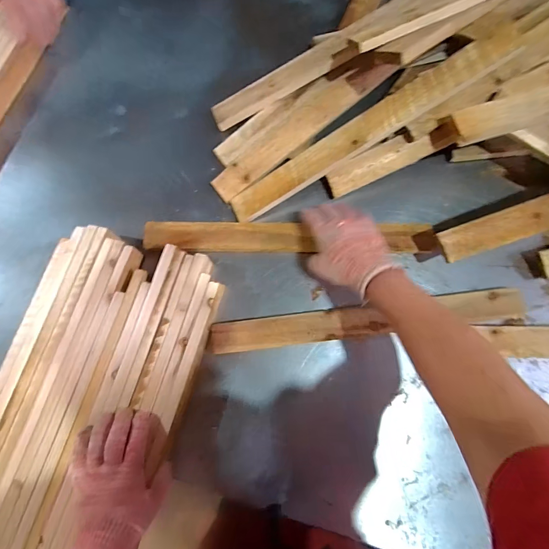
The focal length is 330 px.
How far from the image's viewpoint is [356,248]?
43.9cm

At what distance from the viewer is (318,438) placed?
0.54 m

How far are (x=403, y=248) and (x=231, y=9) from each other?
632mm

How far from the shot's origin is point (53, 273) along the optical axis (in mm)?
517

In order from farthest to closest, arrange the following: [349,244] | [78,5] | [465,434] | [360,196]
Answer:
[78,5], [360,196], [349,244], [465,434]

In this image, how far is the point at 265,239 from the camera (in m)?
0.56

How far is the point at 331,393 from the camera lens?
55.7 centimetres

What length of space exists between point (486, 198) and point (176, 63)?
0.67m

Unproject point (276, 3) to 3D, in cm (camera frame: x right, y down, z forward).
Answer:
(0.4, -58.7, 70.1)

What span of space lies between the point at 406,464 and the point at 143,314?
0.47 m

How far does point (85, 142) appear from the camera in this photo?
62.1 cm

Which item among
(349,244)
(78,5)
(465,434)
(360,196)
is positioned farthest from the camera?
(78,5)

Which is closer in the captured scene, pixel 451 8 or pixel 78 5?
pixel 451 8

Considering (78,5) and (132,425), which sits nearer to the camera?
(132,425)

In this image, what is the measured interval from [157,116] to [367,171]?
0.42m

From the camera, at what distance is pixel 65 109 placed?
63.0 centimetres

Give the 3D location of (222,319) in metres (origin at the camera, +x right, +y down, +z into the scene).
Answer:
(-0.089, 0.077, 0.555)

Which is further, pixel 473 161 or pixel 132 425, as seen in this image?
pixel 473 161

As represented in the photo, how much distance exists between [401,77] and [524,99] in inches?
9.07

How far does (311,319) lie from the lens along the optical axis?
52.5 centimetres

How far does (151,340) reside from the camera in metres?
0.49

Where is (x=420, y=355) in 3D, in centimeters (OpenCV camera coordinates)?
(15.9, 8.9, 35.8)

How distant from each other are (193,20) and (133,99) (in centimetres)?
22.9
